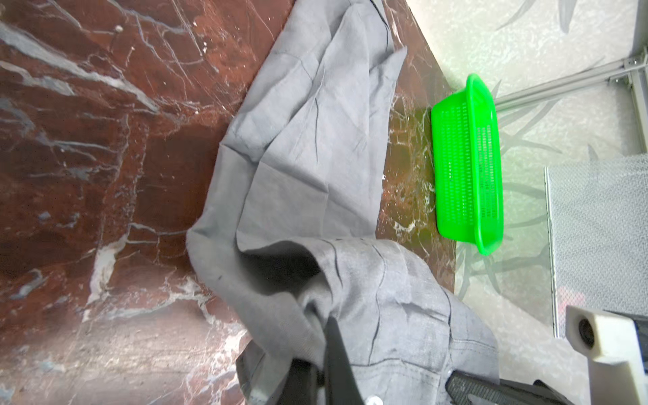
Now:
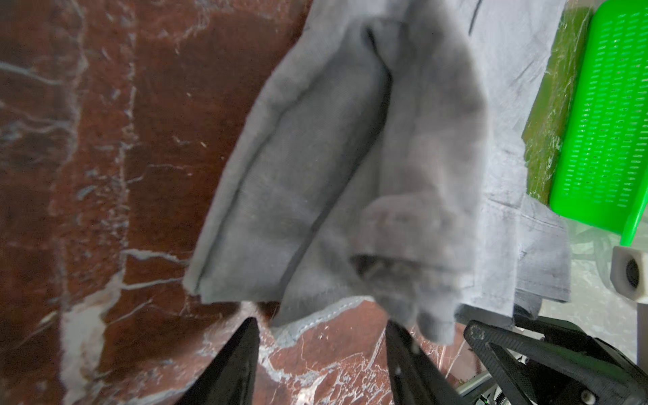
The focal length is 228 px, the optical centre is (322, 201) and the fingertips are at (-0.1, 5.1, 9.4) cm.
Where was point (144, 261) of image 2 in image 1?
[139, 230]
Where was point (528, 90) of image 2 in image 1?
[363, 154]
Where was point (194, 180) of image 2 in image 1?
[167, 193]
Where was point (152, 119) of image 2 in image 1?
[151, 166]
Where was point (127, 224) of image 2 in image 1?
[133, 210]
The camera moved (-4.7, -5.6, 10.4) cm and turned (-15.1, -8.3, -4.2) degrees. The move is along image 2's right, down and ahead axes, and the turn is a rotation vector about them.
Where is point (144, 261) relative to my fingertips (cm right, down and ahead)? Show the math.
Match in image 1: (139, 230)
Lens distortion: small
Corrected for the turn = (139, 230) rotated by (15.1, 8.3, 4.2) degrees = (187, 158)
Disparity in y = 158 - 261 = -103 px
Pixels from centre = 158 - 201 = -43 px
Depth = (focal length * move down - pixels from centre * move ahead) / disparity = (228 * (-5.6) - (-43) * 10.4) / (-103) = (-1276.8 - (-447.2)) / (-103) = -829.6 / (-103) = 8.1 cm
Right of the camera = (x - centre x) * depth / focal length = (144 - 322) * 8.1 / 228 = -6.3 cm
Down from the camera = (y - centre y) * depth / focal length = (261 - 201) * 8.1 / 228 = 2.1 cm
Offset = (right, down, depth) - fingertips = (-6.3, 2.1, 8.1) - (-0.1, 5.1, 9.4) = (-6.2, -3.0, -1.3) cm
Between the fingers? no
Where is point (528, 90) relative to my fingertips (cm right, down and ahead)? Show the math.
Match in image 1: (363, 154)
Lens distortion: small
Corrected for the turn = (363, 154) rotated by (15.1, 8.3, 4.2) degrees = (411, 88)
Disparity in x = 411 - 528 = -117 px
Pixels from centre = 411 - 322 = 89 px
Depth = (focal length * move right - pixels from centre * move ahead) / disparity = (228 * (-4.7) - 89 * 10.4) / (-117) = (-1071.6 - 925.6) / (-117) = -1997.2 / (-117) = 17.1 cm
Right of the camera ≈ 15.5 cm
Down from the camera ≈ -7.8 cm
Offset = (right, down, depth) - fingertips = (15.5, -7.8, 17.1) - (-0.1, 5.1, 9.4) = (15.6, -12.9, 7.7) cm
Between the fingers? no
